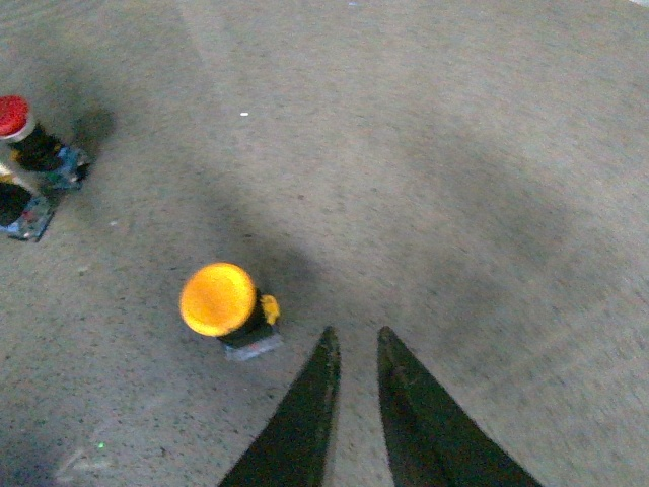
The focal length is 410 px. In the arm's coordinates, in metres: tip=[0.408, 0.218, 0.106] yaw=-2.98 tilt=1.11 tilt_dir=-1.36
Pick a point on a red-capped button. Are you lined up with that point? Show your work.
Red-capped button: pixel (14, 109)
Spot straight below the gripper: (357, 437)
Gap right in the picture ≈ -0.252 m
Gap up in the picture ≈ 0.213 m
Picture right, in the arm's axes = (cos(yaw), sin(yaw)) = (cos(-2.98), sin(-2.98)) = (-0.987, -0.161)
Picture up, in the arm's axes = (-sin(yaw), cos(yaw)) = (0.161, -0.987)
Move = gap right × picture right + gap up × picture up = -0.252 × (-0.987, -0.161) + 0.213 × (0.161, -0.987) = (0.283, -0.170) m
Target = tip + move = (0.408, 0.218) + (0.283, -0.170) = (0.691, 0.048) m
Distance to move = √(0.283² + (-0.170)²) = 0.330 m
Lined up (within 0.02 m)? 0.330 ≥ 0.02, so no
